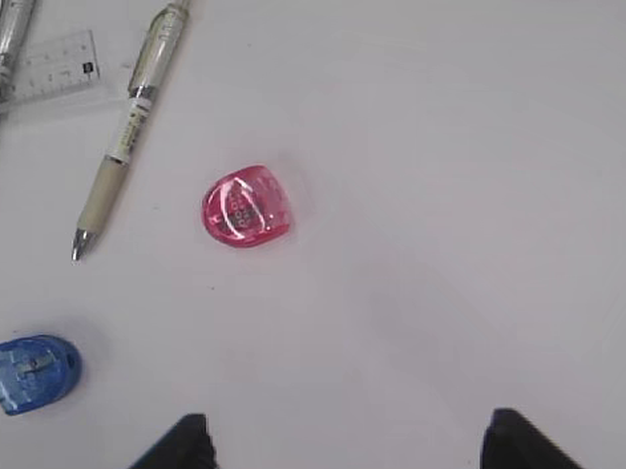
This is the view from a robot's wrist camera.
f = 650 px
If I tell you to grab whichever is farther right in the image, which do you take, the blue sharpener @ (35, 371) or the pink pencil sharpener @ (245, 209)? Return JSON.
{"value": "the pink pencil sharpener"}
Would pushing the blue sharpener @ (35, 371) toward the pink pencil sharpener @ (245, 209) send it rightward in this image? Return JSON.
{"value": "yes"}
